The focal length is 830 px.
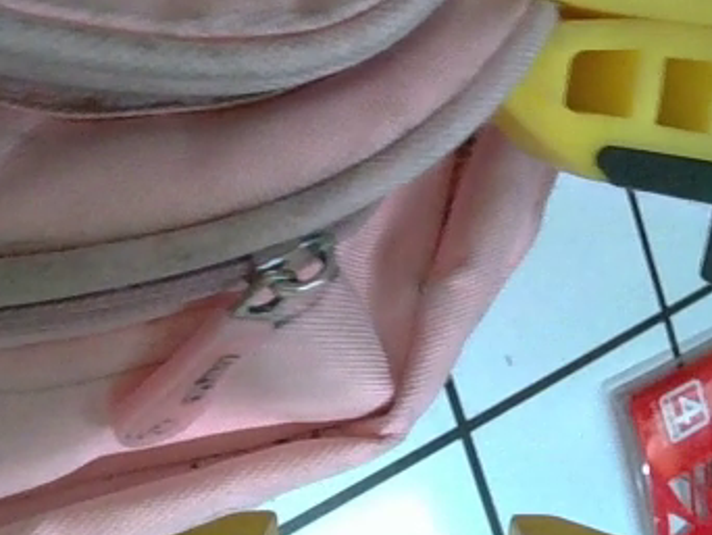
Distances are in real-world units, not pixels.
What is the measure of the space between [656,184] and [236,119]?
0.066 m

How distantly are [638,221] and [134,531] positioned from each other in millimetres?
228

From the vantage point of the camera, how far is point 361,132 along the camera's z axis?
0.106m

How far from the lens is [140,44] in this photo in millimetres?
97

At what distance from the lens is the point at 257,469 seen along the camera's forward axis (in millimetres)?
140

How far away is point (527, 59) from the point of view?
0.120 metres

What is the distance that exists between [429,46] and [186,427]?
0.223 ft

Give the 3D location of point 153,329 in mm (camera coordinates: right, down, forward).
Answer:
(-30, 9, 121)

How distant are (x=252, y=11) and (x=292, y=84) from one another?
10 mm

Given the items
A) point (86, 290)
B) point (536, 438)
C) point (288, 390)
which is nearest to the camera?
point (86, 290)

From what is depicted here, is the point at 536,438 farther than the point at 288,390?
Yes

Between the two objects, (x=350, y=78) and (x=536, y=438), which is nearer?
(x=350, y=78)

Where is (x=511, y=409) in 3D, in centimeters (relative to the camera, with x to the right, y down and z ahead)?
(5.2, 4.7, 27.3)

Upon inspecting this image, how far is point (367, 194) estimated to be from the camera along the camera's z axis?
4.26 inches

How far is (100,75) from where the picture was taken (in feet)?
0.319

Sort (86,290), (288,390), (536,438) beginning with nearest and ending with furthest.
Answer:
(86,290) < (288,390) < (536,438)

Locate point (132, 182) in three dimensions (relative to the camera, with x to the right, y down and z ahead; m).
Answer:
(-0.028, -0.011, 0.105)

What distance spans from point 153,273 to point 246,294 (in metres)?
0.016

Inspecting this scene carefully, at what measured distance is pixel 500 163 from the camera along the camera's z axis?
0.153 m

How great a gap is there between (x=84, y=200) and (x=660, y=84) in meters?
0.086

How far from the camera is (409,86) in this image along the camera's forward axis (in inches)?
4.25

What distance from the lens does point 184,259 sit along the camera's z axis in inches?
4.20
